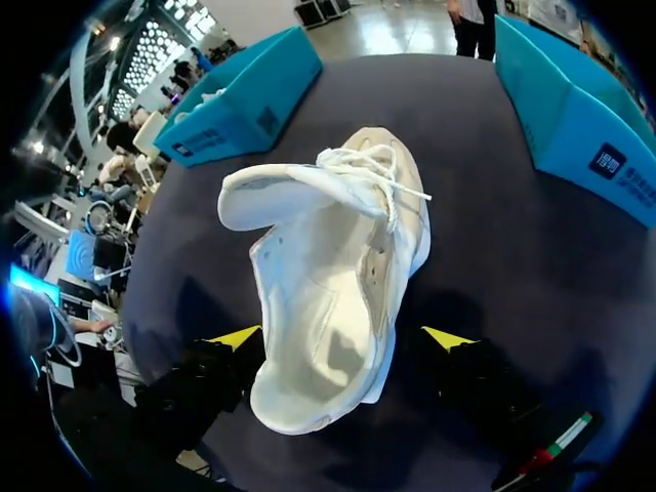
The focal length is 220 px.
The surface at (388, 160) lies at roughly 16.4 cm from the camera.
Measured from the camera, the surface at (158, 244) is 41.5 cm away.
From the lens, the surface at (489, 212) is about 19.3 cm away.
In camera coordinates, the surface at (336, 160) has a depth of 15.2 cm.
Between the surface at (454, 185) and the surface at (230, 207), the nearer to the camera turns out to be the surface at (230, 207).
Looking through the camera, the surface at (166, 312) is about 33.0 cm away.
